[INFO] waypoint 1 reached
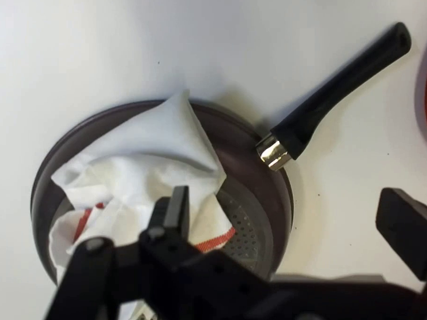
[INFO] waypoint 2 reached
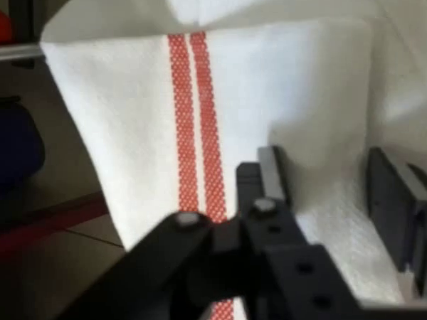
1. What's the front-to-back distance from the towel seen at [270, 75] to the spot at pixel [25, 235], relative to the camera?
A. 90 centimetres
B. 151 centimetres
A.
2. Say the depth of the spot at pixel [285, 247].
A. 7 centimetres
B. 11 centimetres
B.
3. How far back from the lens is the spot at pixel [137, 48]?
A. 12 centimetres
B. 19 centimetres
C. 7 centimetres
B.
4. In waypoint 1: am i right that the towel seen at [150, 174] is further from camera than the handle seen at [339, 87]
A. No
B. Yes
A.
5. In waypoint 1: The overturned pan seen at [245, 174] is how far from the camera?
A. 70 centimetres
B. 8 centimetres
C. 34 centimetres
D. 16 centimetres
C.
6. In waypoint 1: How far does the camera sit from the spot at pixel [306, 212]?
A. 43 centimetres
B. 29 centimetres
A.
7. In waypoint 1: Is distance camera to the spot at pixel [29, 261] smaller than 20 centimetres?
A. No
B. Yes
A.
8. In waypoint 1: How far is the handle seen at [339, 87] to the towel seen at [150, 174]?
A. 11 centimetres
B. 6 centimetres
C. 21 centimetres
C.
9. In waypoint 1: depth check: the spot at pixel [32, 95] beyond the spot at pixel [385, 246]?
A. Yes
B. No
B.
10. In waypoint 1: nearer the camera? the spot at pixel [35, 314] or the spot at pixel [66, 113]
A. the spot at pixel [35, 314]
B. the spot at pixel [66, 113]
B.
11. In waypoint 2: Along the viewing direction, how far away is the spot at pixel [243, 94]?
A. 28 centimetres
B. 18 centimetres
B.
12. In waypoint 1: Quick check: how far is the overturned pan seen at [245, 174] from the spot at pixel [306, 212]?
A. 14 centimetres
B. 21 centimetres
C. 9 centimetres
A.
